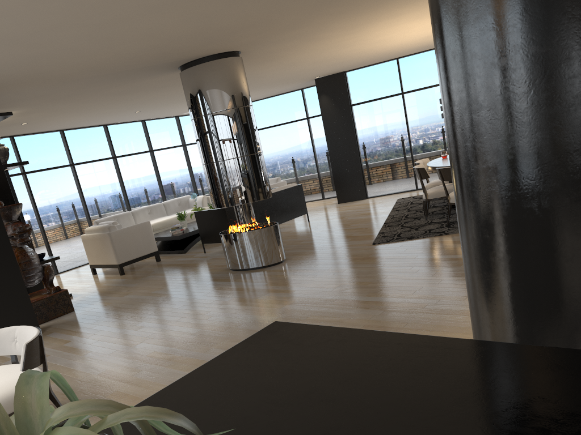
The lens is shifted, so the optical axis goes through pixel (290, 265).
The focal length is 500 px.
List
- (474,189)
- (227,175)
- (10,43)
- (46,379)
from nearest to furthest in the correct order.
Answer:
(46,379)
(474,189)
(10,43)
(227,175)

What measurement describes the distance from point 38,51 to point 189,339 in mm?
2867

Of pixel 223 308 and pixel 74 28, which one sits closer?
pixel 74 28

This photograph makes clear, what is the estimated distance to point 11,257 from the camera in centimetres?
559

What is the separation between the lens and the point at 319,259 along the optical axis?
655 cm

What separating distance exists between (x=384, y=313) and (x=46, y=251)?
800cm

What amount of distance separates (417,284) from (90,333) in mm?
3487

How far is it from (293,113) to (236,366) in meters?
11.9

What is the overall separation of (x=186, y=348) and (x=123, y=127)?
27.1ft

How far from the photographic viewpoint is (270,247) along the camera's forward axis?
6638 millimetres

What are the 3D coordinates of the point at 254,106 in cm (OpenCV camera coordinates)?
(-91, -400, 1260)

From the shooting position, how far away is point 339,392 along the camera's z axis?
34.8 inches

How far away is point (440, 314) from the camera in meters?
3.91

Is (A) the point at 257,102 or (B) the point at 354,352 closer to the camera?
(B) the point at 354,352

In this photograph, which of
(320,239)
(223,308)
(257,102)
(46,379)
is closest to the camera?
(46,379)

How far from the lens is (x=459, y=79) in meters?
1.75

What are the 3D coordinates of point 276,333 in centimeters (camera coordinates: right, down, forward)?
(-4, 17, 123)

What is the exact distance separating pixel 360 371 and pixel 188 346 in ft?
11.9

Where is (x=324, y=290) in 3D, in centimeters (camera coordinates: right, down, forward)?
(35, 26, 517)

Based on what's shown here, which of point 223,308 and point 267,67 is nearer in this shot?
point 223,308

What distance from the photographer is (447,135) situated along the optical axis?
6.26 ft

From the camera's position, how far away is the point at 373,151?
35.7 ft

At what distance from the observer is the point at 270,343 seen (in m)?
1.18
